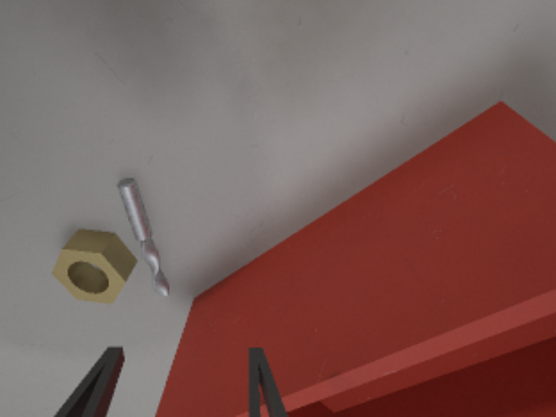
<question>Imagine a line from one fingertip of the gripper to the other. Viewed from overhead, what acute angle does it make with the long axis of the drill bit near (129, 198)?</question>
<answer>approximately 82 deg</answer>
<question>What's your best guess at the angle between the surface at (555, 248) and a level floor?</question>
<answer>approximately 90 deg</answer>
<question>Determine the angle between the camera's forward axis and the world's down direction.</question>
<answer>approximately 31 deg</answer>
